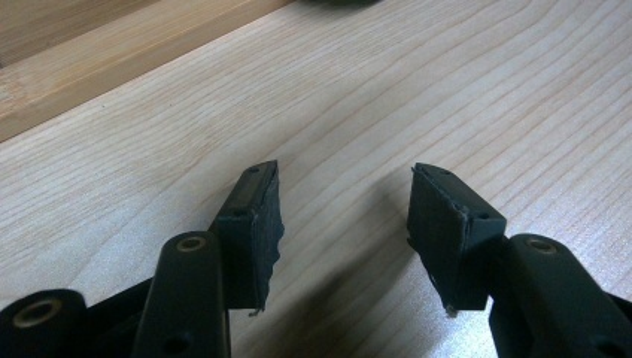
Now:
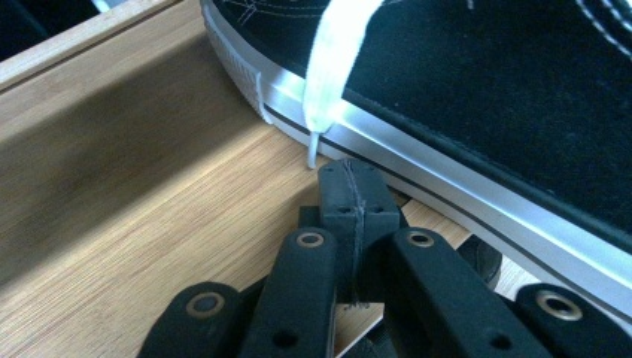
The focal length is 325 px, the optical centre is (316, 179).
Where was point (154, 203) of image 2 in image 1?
out of view
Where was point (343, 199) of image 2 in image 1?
on the gripper
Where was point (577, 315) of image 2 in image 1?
on the gripper
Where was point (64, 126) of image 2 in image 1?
out of view
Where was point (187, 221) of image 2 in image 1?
out of view
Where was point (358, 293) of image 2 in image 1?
moved
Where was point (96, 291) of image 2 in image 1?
out of view
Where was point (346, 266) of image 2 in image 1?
moved
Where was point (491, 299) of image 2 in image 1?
on the gripper
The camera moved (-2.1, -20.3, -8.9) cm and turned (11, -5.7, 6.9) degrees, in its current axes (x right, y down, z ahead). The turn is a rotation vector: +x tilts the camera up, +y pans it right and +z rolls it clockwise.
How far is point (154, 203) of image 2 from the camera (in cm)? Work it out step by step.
Match in image 1: out of view, so can't triangulate
Estimated depth ≈ 12.5 cm
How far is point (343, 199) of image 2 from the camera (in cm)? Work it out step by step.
Match in image 1: it moves with the camera, so can't triangulate
Estimated depth ≈ 8.3 cm
